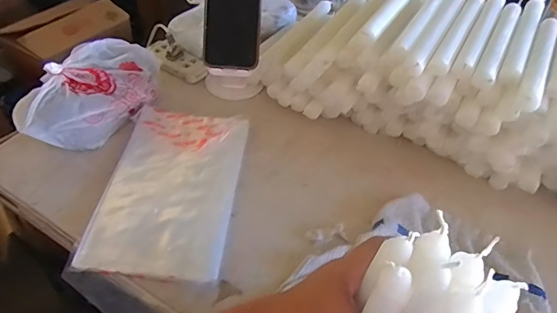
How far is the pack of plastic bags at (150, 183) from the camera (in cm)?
52.6
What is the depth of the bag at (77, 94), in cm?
57.9
